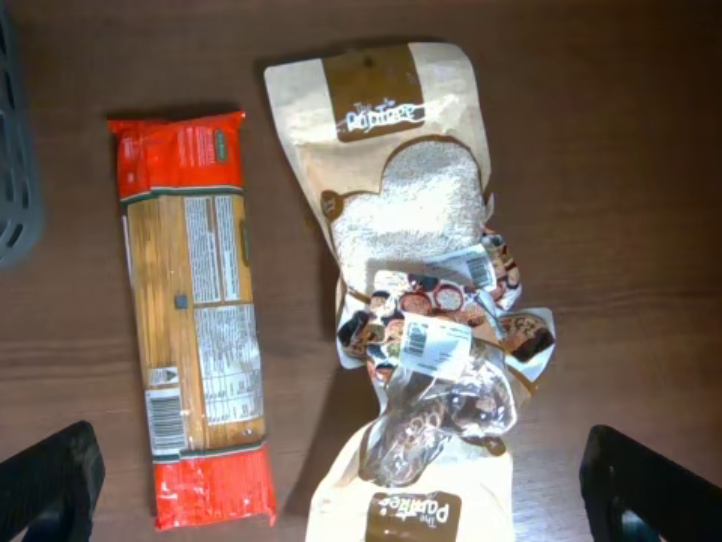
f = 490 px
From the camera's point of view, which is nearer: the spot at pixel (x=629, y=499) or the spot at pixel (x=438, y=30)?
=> spot at pixel (x=629, y=499)
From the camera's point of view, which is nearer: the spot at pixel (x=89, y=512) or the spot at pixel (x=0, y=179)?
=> spot at pixel (x=89, y=512)
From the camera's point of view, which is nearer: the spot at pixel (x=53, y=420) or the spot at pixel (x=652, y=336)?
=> spot at pixel (x=53, y=420)
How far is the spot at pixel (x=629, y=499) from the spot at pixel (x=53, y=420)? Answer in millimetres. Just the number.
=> 382
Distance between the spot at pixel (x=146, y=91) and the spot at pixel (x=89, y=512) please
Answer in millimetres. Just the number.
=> 352
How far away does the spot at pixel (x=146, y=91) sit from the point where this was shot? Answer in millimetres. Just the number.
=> 368
